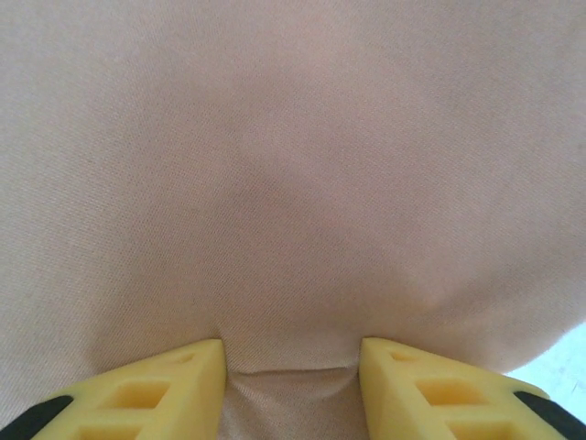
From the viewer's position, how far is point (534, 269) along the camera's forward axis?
9.5cm

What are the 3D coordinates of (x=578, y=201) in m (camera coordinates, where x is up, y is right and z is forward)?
(0.006, 0.080, 0.098)

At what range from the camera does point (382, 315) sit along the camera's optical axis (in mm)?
90

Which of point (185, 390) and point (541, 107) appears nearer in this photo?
point (185, 390)

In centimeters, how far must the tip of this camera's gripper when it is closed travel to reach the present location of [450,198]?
5.9

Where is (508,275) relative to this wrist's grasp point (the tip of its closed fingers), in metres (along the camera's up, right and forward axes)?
(0.021, 0.057, 0.001)

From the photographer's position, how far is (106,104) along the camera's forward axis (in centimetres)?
9.0

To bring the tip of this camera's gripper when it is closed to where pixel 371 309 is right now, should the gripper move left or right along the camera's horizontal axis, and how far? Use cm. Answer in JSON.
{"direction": "right", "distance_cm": 2.0}

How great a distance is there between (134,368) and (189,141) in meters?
0.054

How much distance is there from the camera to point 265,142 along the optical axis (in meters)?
0.090

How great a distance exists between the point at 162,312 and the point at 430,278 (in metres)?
0.067

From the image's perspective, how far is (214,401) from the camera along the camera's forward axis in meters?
0.083

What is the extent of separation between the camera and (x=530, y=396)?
0.203 ft

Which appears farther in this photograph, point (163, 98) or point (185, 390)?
point (163, 98)

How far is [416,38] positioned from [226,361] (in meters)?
0.099

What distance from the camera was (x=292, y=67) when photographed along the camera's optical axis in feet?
0.309

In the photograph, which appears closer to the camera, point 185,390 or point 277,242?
point 185,390

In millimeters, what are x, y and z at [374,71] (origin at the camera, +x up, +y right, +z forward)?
(40, 23, 95)

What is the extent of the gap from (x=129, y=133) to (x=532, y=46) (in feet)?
0.375

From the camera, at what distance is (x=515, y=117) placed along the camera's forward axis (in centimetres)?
9.9

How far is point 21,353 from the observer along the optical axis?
8.7cm

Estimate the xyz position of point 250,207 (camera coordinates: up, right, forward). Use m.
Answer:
(0.003, -0.009, 0.089)

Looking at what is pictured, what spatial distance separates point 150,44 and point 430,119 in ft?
0.250

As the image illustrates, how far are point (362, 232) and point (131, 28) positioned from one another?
78 millimetres
